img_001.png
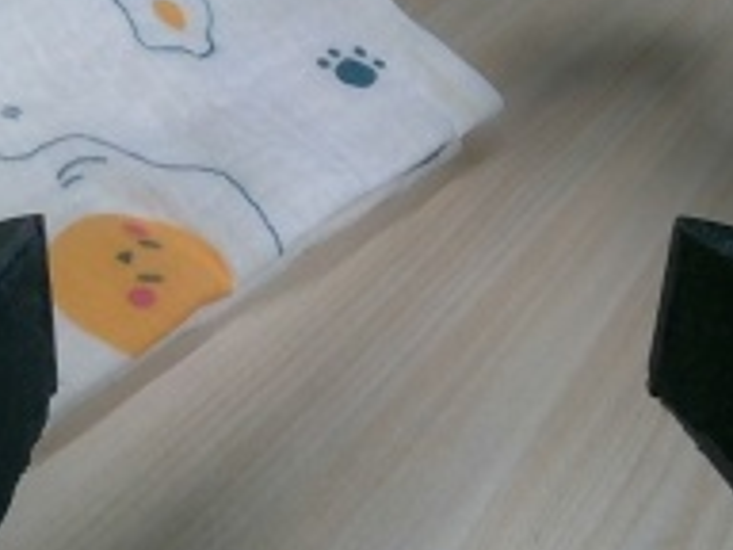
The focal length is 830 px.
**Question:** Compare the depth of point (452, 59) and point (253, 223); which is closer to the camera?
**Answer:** Point (253, 223).

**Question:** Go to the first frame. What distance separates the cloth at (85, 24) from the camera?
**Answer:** About 18.2 cm.

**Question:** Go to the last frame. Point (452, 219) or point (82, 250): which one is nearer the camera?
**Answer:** Point (82, 250).

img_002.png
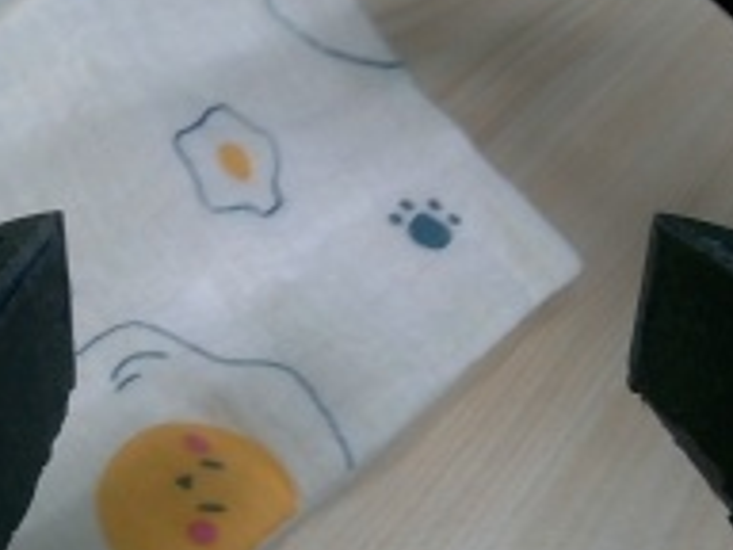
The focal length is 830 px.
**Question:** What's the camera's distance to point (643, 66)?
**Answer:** About 31.0 cm.

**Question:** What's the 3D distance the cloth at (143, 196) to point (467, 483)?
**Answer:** About 9.4 cm.

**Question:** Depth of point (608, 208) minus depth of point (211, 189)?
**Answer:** About 8.4 cm.

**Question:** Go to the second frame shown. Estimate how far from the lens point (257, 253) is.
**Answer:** About 17.5 cm.

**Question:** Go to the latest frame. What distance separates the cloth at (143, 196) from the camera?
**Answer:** About 16.7 cm.

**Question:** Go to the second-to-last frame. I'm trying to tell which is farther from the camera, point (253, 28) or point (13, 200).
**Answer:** Point (253, 28).

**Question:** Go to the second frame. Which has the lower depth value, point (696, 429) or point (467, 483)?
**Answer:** Point (696, 429).

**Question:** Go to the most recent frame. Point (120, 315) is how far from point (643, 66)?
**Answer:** About 23.0 cm.

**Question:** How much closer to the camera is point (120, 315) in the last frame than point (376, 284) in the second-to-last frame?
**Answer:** 4.0 cm.

